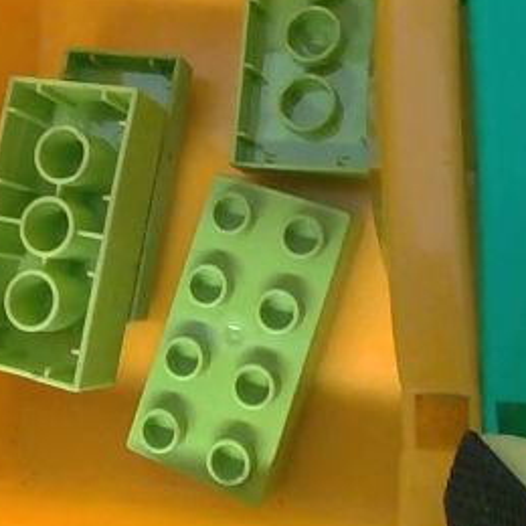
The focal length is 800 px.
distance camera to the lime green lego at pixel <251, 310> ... 16.8 centimeters.
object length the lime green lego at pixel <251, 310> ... 6.2 centimeters.
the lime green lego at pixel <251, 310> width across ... 3.1 centimeters.
